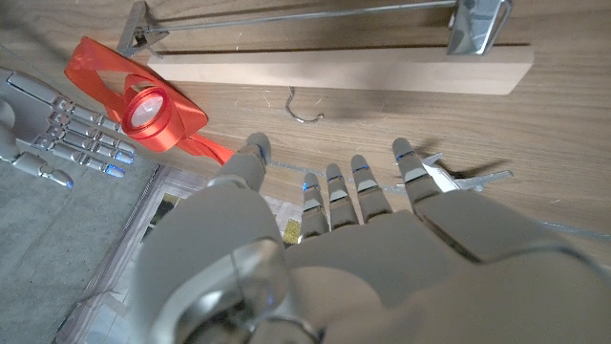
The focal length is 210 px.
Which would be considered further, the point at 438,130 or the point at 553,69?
the point at 438,130

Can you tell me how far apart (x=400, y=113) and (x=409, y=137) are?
3.8 cm

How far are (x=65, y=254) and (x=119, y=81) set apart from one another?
759mm

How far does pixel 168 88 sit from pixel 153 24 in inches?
4.02

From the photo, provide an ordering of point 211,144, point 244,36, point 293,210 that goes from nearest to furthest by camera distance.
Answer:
point 244,36, point 211,144, point 293,210

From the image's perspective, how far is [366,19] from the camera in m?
0.150

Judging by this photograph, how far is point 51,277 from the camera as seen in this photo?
2.396 ft

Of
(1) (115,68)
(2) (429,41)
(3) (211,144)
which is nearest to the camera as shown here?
(2) (429,41)

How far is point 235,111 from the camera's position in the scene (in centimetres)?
32.0

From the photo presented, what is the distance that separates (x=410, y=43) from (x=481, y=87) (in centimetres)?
5.7

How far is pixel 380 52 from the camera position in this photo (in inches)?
6.33

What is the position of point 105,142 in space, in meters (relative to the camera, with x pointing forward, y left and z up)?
(0.371, 0.342, 0.055)

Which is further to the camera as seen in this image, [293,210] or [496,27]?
[293,210]

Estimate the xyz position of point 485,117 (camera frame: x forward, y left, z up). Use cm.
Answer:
(18.2, -15.8, 4.7)

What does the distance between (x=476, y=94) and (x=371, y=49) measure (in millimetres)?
89

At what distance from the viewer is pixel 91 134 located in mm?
359

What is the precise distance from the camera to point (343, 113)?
9.48 inches

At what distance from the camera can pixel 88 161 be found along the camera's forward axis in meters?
0.353

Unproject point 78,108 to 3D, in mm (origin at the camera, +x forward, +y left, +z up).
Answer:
(347, 363, 103)

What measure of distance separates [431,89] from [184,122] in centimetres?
34.5

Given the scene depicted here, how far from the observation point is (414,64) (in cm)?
15.1

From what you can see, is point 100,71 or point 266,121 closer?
point 266,121

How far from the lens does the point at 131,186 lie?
2.969 feet
